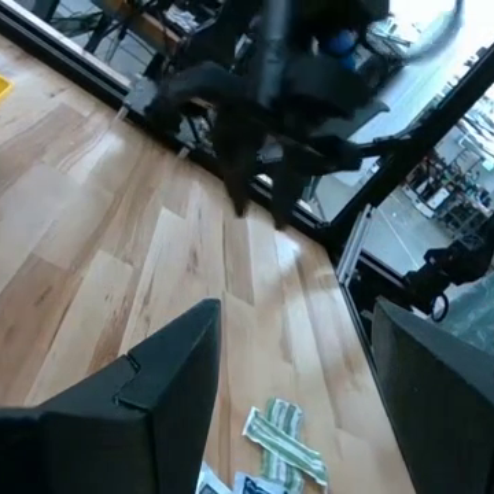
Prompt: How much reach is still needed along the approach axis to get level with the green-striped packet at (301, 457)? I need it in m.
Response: About 0.183 m.

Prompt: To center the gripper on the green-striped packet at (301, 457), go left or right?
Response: Right.

